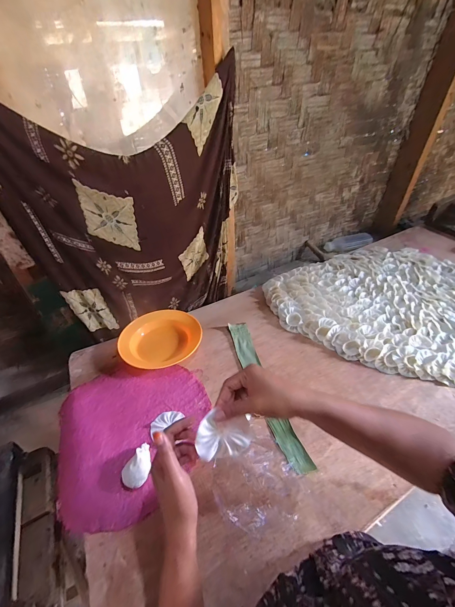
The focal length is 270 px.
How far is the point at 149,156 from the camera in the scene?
0.595 meters

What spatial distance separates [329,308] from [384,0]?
2.765ft

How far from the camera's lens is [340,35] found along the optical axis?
75.0cm

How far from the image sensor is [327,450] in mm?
541

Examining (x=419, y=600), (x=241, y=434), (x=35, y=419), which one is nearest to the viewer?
(x=419, y=600)

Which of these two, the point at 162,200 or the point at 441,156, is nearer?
the point at 162,200

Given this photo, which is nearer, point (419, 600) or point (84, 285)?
point (419, 600)

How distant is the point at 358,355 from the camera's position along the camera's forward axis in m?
0.700

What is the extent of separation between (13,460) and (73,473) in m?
0.212

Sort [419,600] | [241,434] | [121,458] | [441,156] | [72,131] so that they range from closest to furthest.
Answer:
[419,600] < [241,434] < [121,458] < [72,131] < [441,156]

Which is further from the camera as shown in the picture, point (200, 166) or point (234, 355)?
point (234, 355)

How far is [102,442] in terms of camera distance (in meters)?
0.559

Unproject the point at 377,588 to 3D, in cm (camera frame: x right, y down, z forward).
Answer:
(13.4, 25.4, 24.5)

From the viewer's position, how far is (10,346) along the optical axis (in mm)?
808

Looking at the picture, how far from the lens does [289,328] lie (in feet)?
2.622

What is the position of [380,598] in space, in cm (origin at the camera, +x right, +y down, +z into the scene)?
(13.1, 25.3, 23.5)

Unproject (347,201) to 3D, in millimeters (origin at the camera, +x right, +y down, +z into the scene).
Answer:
(516, -439, 1182)

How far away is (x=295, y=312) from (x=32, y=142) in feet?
2.313

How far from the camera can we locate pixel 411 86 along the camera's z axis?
3.132 feet

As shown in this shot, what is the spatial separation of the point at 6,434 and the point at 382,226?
1.667m

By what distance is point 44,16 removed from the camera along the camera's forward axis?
0.484m

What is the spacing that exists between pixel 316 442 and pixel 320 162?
3.067ft

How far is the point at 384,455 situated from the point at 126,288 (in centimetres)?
66.0
